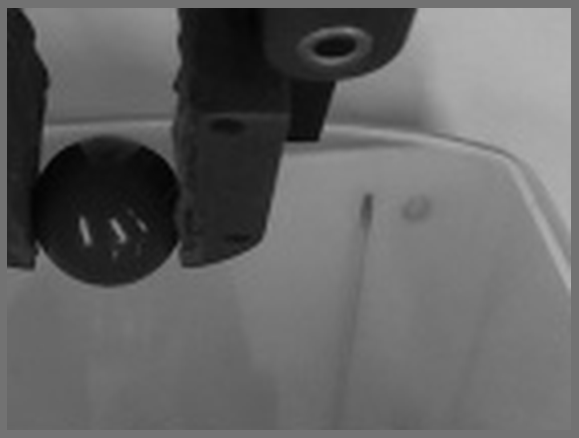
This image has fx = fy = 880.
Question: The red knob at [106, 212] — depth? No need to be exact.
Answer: 10cm

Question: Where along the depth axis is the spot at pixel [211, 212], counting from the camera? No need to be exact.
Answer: 9cm

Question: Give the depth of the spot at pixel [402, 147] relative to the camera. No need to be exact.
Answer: 15cm

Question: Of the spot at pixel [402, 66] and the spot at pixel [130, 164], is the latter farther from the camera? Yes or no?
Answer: no

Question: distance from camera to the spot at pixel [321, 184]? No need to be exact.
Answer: 15cm

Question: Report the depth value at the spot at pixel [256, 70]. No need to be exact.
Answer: 7cm

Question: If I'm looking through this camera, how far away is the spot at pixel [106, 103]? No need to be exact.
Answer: 16cm

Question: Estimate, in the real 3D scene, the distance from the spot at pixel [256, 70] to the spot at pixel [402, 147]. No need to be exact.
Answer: 8cm

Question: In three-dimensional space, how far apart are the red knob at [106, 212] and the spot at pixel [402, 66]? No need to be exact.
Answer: 8cm

